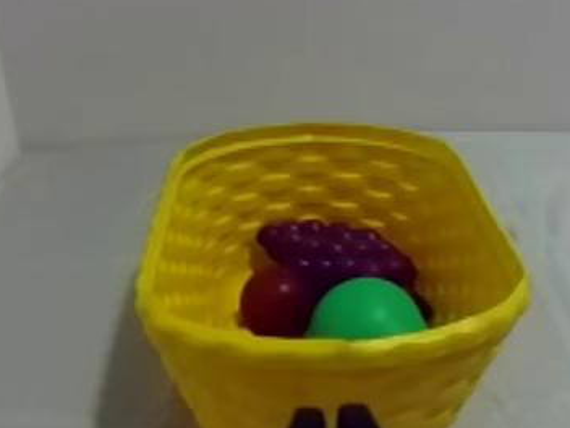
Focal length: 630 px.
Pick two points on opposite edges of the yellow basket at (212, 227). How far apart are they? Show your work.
Physical size ≈ 18.0 cm
Opposite edges: (136, 305), (529, 281)
Size in the image = sqrt((529 - 136)^2 + (305 - 281)^2) = 394 px
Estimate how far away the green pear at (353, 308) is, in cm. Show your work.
Physical size ≈ 6.0 cm
Opposite edges: (314, 308), (418, 308)
Size in the image = 418 - 314 = 104 px
Depth = focal length * physical size / size in the image = 630 * 6.0 / 104 = 36.3 cm
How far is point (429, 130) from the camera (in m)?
0.69
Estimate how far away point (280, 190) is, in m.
0.45
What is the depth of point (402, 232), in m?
0.45
